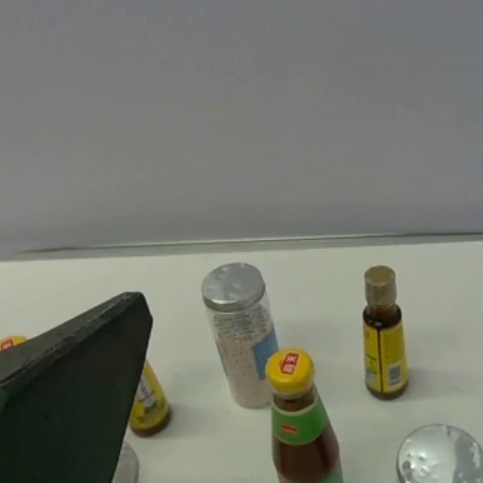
Input: For my lab report, what is the width of the slim bottle at 384,334, in cm?
Output: ~3.7 cm
Input: How much is the width of the back jar at 239,334, in cm?
Output: ~5.6 cm
Input: How much distance lies between the back jar at 239,334 and the sauce bottle at 305,439, point to point, in cm?
Output: ~14.5 cm
Input: Next: the sauce bottle at 305,439 or the back jar at 239,334, which is closer to the camera?
Output: the sauce bottle
